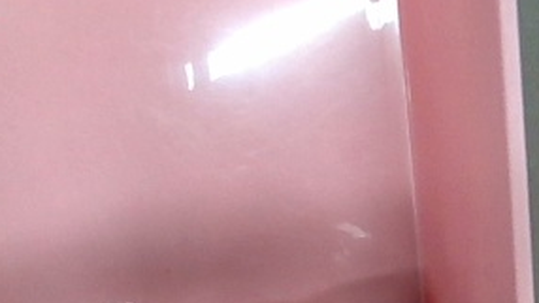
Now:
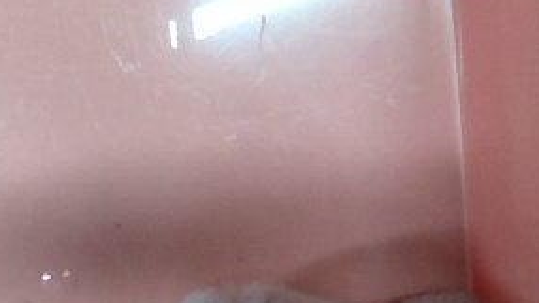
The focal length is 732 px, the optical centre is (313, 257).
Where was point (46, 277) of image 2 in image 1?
out of view
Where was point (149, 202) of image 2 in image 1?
[189, 252]
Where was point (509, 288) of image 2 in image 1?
out of view
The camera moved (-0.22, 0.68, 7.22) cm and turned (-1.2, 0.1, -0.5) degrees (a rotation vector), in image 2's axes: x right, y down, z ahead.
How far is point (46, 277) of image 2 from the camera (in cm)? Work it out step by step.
In image 1: out of view, so can't triangulate
Depth by eye ≈ 19.4 cm
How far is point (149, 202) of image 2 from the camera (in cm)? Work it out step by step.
In image 1: (189, 252)
Lens distortion: small
With the camera's turn undone = (189, 252) rotated by (1.2, -0.1, 0.5) degrees = (188, 236)
Parallax in x = 188 − 149 = 39 px
Pixels from centre = 188 − 313 = -125 px
Depth = (focal length × move right − pixels from centre × move ahead) / parallax = (732 × (-0.22) − (-125) × 7.22) / 39 = (-161.04 − (-902.5)) / 39 = 741.46 / 39 = 19.0 cm
